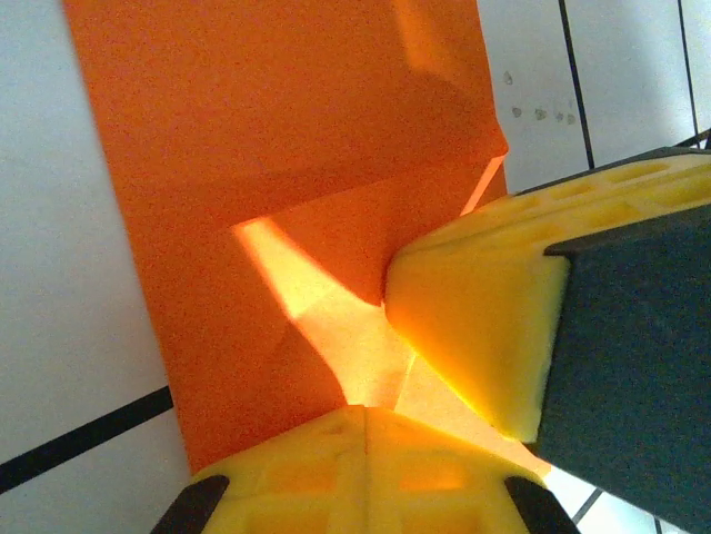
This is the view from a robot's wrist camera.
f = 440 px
- How far is the spot at (22,322) from where the picture was taken? In mm, please. A rough figure will do. Just the number.
= 63
- Which would the camera see as farther away: the spot at (674,95) or the spot at (51,471)?
= spot at (674,95)
- What depth would a depth sensor at the camera report for the spot at (66,187)? In mm, please. A rough figure will do. Just the number.
= 66
- The spot at (122,260) — depth? In mm, please. A rough figure will do. Just the number.
= 70
- What's the camera's distance to the spot at (307,419)? In mm, please. A rough figure will do. Just the number.
= 89
- Calculate the distance from the spot at (66,187) to the spot at (22,322). In mm, please. A rough figure will do. Just the number.
= 21
